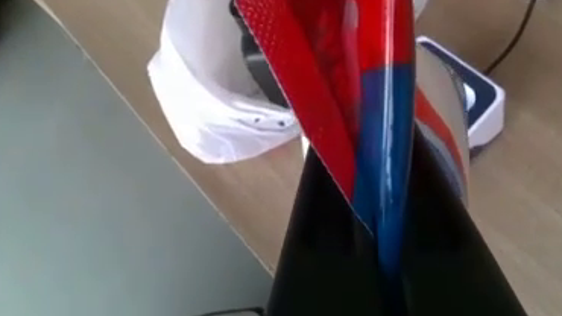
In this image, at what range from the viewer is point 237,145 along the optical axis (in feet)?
1.538

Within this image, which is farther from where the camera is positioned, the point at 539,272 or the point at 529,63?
the point at 529,63

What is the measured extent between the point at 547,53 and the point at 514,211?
16.3 cm

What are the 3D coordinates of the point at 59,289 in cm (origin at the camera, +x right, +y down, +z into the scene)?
(-56.8, 33.7, 133.9)

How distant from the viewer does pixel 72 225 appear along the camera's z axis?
55.40 inches

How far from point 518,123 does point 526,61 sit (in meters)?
0.068

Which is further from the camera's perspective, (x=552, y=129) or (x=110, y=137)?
(x=110, y=137)

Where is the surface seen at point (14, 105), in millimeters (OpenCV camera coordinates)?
(-858, -173, 1649)

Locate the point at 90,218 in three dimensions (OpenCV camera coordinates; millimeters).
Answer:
(-517, 161, 1401)

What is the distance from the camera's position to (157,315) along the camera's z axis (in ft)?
4.044

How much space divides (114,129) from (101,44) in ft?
3.024

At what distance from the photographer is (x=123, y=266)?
1.311 m

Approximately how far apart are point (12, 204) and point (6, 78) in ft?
1.570

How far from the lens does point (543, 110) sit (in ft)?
1.418

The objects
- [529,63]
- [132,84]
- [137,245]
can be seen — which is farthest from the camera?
[137,245]

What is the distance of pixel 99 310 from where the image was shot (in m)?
1.285

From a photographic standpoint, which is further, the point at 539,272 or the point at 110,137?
the point at 110,137

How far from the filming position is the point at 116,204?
1393mm

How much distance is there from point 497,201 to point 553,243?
5.4 cm

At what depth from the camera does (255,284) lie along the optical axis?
46.58 inches

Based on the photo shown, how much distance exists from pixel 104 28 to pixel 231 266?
2.390ft

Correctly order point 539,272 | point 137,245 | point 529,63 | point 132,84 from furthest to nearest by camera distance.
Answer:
point 137,245
point 132,84
point 529,63
point 539,272

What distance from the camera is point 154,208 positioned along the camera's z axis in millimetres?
1347
